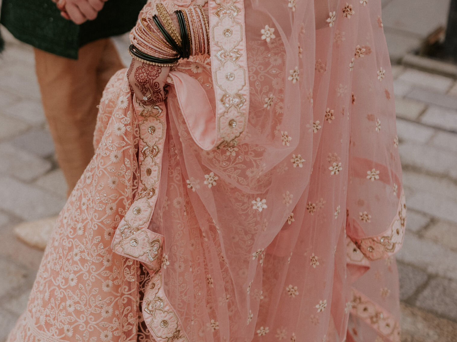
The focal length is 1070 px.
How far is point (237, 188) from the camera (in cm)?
150.0
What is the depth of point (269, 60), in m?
1.430
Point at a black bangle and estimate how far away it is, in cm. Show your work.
Pixel: (152, 57)
Endpoints: (128, 50), (177, 62)
Span in the image = √((177 − 128)² + (62 − 50)²) = 50 px
Actual span ≈ 7.0 cm
Distance from the camera = focal length × actual span / span in the image = 1070 × 7.0 / 50 = 149.8 cm
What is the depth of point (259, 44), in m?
1.419
